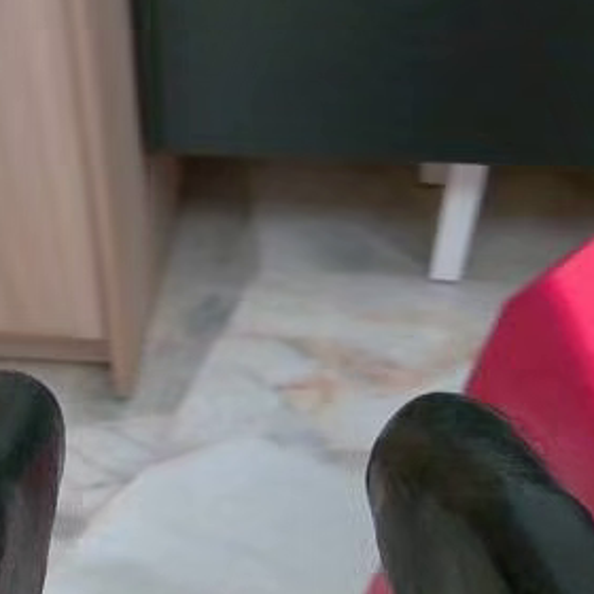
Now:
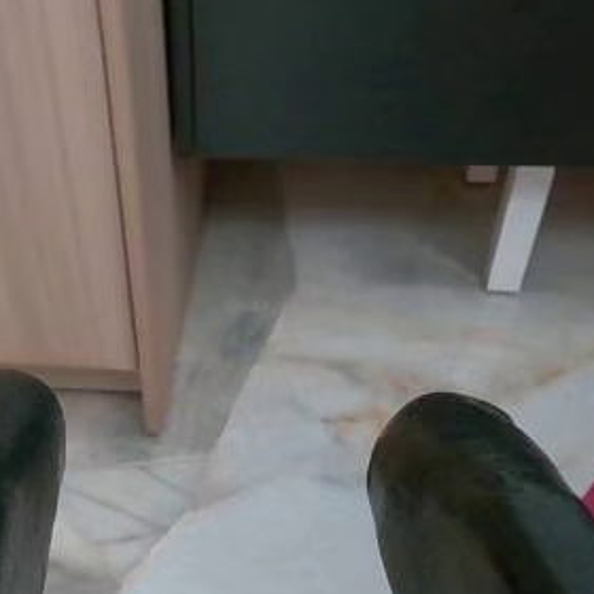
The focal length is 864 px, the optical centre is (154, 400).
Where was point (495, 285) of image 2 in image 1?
[437, 274]
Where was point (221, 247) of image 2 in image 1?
[192, 238]
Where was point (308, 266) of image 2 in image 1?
[270, 256]
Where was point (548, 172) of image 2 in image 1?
[484, 173]
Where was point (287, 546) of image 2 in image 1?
[236, 493]
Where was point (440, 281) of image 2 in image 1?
[388, 270]
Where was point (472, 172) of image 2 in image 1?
[425, 172]
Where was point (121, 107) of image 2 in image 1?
[88, 104]
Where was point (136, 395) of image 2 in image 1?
[107, 364]
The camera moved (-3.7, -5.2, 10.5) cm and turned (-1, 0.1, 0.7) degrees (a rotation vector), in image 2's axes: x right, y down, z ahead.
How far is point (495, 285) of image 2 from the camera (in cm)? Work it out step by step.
In image 1: (437, 274)
Lens distortion: small
Corrected for the turn = (437, 274) rotated by (1, -0.1, -0.7) degrees = (434, 255)
Shift in x = 434 − 495 = -61 px
Pixels from centre = 434 − 154 = 280 px
Depth = (focal length × move right − pixels from centre × move ahead) ÷ shift = (864 × (-3.7) − 280 × 10.5) ÷ (-61) = (-3196.8 − 2940) ÷ (-61) = -6136.8 ÷ (-61) = 100.6 cm
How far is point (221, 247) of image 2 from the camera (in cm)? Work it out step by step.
In image 1: (192, 238)
Lens distortion: small
Corrected for the turn = (192, 238) rotated by (1, -0.1, -0.7) degrees = (189, 222)
Shift in x = 189 − 221 = -32 px
Pixels from centre = 189 − 154 = 35 px
Depth = (focal length × move right − pixels from centre × move ahead) ÷ shift = (864 × (-3.7) − 35 × 10.5) ÷ (-32) = (-3196.8 − 367.5) ÷ (-32) = -3564.3 ÷ (-32) = 111.4 cm
